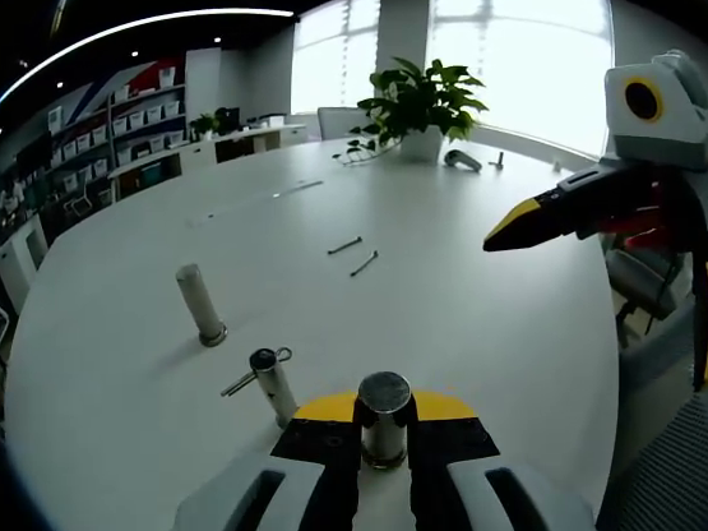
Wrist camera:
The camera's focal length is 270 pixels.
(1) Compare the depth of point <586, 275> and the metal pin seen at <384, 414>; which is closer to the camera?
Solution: the metal pin seen at <384, 414>
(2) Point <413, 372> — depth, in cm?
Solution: 17.5 centimetres
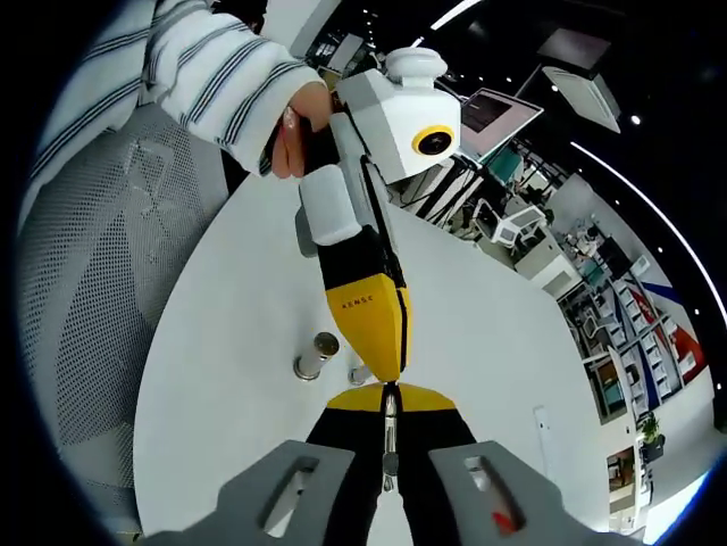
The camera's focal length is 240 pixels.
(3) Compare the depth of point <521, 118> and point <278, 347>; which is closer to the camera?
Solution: point <278, 347>
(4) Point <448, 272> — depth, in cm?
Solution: 46.0 centimetres
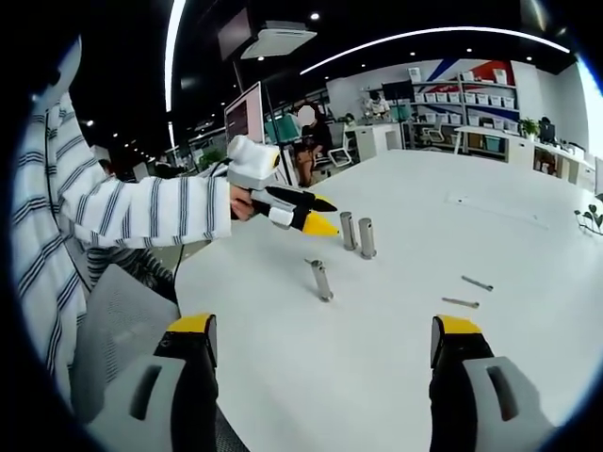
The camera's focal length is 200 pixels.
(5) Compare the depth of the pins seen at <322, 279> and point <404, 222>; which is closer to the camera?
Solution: the pins seen at <322, 279>
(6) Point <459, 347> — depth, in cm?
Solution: 6.1 centimetres
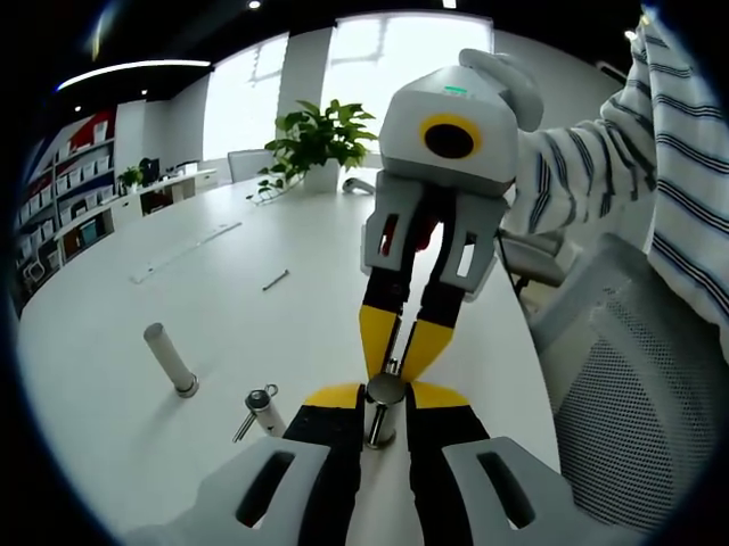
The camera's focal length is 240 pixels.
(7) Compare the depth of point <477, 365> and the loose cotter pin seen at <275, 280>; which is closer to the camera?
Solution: point <477, 365>
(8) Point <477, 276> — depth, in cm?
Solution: 12.6 centimetres
